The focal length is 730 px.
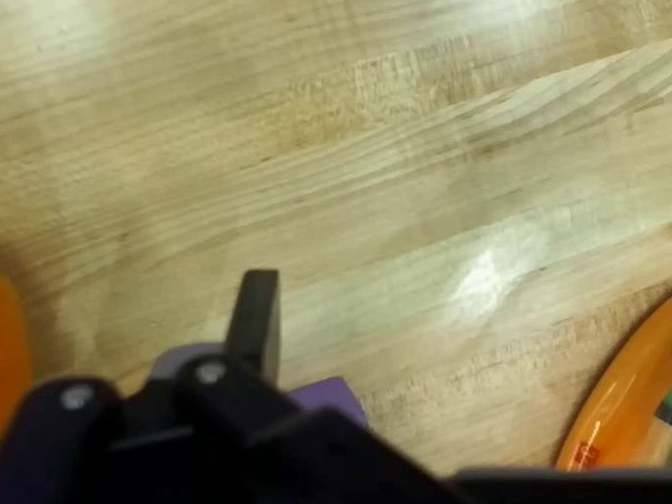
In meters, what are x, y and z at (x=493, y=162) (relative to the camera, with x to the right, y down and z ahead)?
(0.065, -0.037, 0.300)

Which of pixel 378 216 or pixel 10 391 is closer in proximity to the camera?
pixel 10 391

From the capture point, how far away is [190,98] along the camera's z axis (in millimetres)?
266

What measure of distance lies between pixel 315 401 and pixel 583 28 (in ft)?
0.619

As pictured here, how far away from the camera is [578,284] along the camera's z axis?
1.059 feet

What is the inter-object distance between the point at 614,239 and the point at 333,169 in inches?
5.25

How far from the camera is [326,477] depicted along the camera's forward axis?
0.282 feet

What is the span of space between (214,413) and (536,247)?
23.4 cm

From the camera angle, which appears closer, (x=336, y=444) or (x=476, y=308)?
(x=336, y=444)

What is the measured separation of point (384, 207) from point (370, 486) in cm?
21.4

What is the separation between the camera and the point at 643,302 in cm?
33.3

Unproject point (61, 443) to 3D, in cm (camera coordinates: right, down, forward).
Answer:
(-3.6, 2.5, 9.7)

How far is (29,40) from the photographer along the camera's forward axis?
24.8 cm

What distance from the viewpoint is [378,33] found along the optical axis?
0.910ft

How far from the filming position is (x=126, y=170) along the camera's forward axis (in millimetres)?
266

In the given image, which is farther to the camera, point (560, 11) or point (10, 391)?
point (560, 11)

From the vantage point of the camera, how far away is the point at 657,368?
313mm

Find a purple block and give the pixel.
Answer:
[334, 400]
